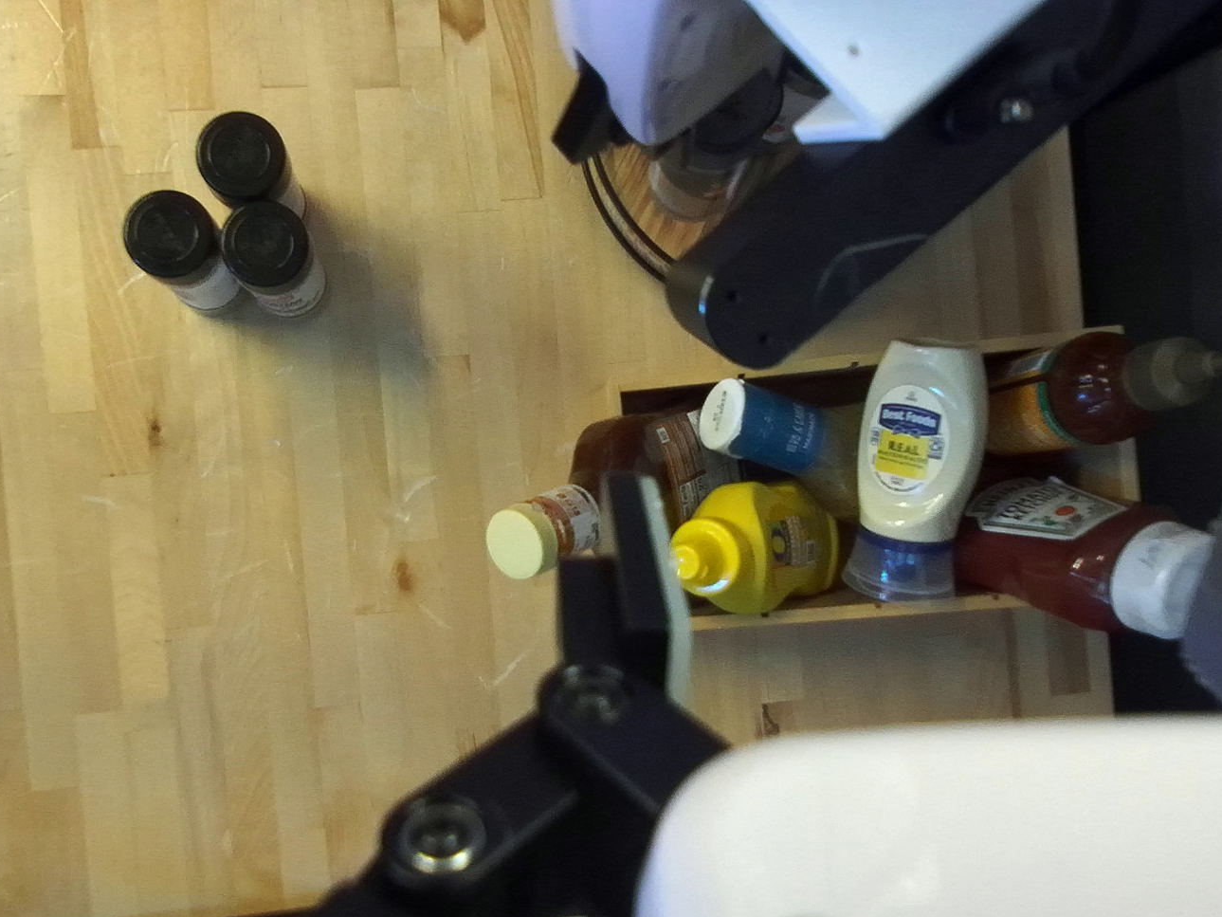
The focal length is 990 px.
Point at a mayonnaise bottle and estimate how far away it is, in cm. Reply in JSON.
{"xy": [925, 399], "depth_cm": 50.9}
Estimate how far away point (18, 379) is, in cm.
59.5
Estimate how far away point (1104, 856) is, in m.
0.076
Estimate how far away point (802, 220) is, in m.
0.247
